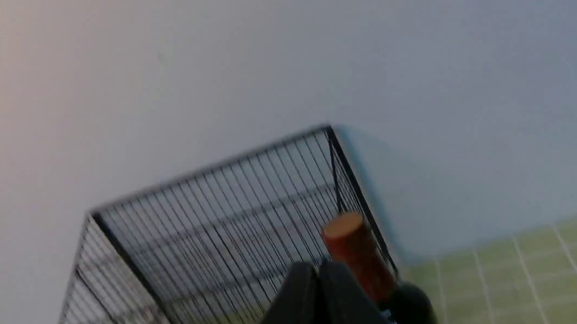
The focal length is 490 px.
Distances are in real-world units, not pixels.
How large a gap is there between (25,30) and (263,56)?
0.913ft

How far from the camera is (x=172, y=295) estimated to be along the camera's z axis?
738 mm

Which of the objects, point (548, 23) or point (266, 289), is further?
point (266, 289)

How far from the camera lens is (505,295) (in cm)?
53.1

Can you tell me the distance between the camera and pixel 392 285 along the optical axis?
333 mm

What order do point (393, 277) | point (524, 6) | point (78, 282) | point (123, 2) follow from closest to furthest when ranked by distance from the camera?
point (393, 277), point (524, 6), point (123, 2), point (78, 282)

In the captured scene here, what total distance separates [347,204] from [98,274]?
0.392 meters

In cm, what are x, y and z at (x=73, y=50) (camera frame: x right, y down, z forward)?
(-25.0, -13.0, 58.9)

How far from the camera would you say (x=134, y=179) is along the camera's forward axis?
2.161ft

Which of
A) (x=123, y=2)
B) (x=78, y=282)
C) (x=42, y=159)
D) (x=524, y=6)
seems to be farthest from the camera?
(x=78, y=282)

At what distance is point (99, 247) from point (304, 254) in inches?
11.62

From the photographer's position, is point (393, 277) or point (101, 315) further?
point (101, 315)

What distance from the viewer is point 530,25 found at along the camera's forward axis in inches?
20.19

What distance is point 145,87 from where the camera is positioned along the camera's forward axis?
1.962ft

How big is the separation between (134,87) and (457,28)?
14.73 inches

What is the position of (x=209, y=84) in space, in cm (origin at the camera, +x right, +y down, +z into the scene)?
(-9.3, -9.2, 58.5)

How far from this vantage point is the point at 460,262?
61.1 cm

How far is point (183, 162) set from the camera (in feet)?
2.092

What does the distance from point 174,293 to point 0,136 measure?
317 mm

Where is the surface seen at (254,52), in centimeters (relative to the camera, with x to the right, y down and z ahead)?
(-3.9, -12.4, 56.2)

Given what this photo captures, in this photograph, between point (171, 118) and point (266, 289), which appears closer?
point (171, 118)

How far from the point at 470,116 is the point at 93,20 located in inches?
17.36

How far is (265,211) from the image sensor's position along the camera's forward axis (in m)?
0.658
